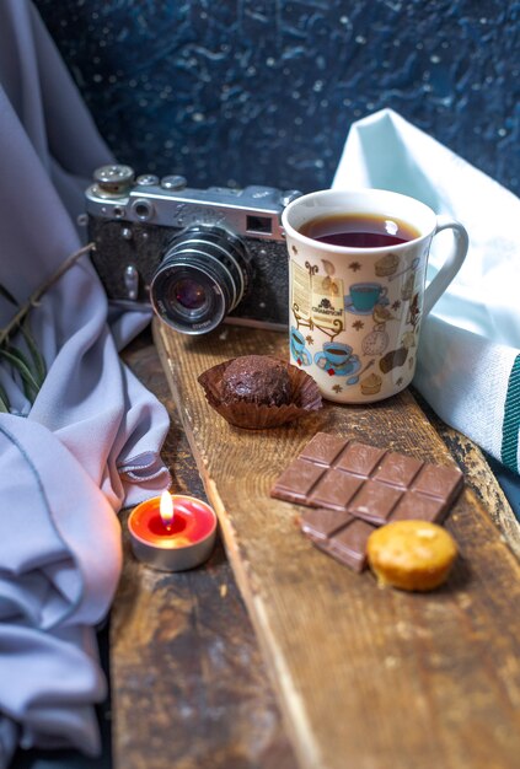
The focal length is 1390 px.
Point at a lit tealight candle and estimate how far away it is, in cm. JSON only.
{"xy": [172, 532], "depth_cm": 62.4}
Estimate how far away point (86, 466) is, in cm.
65.0
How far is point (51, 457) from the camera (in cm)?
63.3
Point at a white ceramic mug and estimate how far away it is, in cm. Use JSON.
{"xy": [363, 292], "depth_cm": 65.6}
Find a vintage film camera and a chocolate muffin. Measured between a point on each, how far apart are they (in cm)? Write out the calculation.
Vintage film camera: at (189, 248), depth ≈ 71.6 cm
Chocolate muffin: at (256, 381), depth ≈ 66.1 cm
Difference across the image ≈ 7.7 cm
Depth difference = 71.6 - 66.1 = 5.5 cm
Distance = sqrt(difference across the image^2 + depth difference^2) = sqrt(7.7^2 + 5.5^2) = 9.5 cm
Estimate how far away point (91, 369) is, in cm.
73.9
